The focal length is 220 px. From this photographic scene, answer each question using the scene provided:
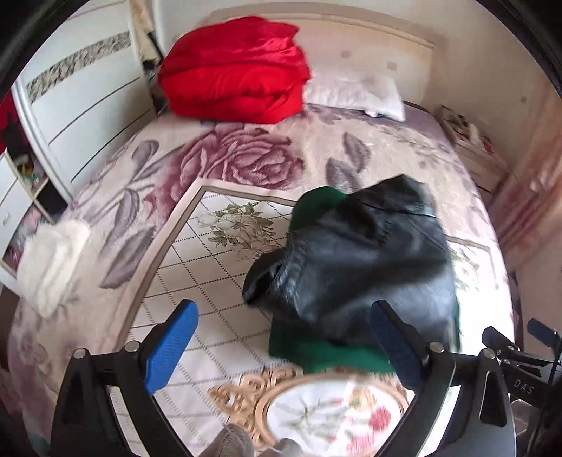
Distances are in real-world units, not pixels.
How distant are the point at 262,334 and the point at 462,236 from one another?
46.9 cm

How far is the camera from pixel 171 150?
58.2 centimetres

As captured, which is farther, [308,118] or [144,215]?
[308,118]

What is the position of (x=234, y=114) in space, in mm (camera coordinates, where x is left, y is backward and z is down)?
(158, -619, -395)

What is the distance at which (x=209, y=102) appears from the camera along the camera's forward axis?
0.579 metres

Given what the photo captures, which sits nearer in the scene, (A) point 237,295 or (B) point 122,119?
(A) point 237,295

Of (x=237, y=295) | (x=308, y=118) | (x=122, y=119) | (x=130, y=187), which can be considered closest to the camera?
(x=237, y=295)

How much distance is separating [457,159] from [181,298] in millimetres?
932

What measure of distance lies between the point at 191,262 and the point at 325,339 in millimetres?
252

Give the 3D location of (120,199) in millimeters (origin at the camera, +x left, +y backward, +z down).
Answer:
(438, -457, -94)

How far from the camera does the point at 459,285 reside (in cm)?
29.8

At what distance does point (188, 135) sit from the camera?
0.629m

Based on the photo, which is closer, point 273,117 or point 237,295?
point 237,295

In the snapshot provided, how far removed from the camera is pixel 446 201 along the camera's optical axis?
43.4 cm

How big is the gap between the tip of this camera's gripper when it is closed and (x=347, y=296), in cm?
9.4

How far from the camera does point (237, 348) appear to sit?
263 mm

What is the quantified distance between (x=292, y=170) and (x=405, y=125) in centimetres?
55.7

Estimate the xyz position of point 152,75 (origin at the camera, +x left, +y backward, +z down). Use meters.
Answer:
(0.919, -0.999, -1.126)

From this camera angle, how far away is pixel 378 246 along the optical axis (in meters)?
0.237

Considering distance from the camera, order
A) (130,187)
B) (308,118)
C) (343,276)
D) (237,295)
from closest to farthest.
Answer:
(343,276), (237,295), (130,187), (308,118)

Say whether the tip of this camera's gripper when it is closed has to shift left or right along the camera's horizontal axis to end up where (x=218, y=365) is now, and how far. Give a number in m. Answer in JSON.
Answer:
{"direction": "left", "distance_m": 0.087}

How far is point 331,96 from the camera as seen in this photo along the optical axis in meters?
0.727

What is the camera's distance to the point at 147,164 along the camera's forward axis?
544 mm

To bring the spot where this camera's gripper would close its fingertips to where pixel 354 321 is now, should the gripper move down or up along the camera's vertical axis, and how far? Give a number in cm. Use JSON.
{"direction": "down", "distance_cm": 4.8}

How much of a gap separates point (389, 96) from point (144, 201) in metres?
0.951

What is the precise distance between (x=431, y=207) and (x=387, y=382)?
254 millimetres

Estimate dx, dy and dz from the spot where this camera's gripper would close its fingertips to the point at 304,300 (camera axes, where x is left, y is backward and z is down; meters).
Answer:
(-0.019, -0.055, 0.024)
